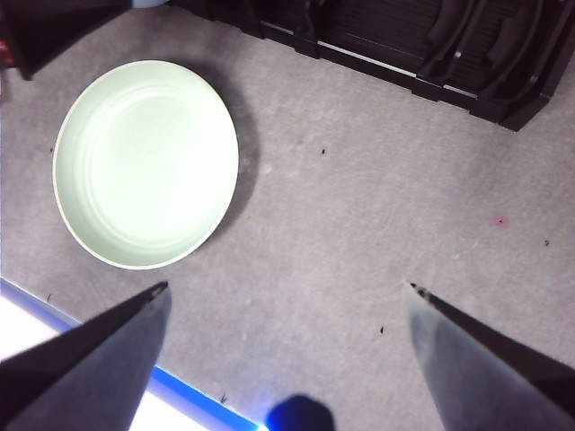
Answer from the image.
(1) depth of the green plate @ [145, 162]
(in metres)
Solution: Estimated at 0.416m.
(2) between the rack @ [422, 46] and point [94, 170] which is further from camera
Solution: It's point [94, 170].
(3) Depth estimate for point [363, 381], please. (in metres)
Solution: Somewhere near 0.351m.
(4) How far away from the viewer does point [310, 127] sit? (in metres)
Solution: That's 0.375m.
(5) I want to know how far the rack @ [422, 46] is from the green plate @ [145, 162]. (in metres)
Solution: About 0.286m.
(6) Tell me if point [321, 305] is nearer to the camera than 0.7m.
Solution: yes
(7) Tell me whether point [473, 87] is closer to the camera than point [60, 403].
Solution: no
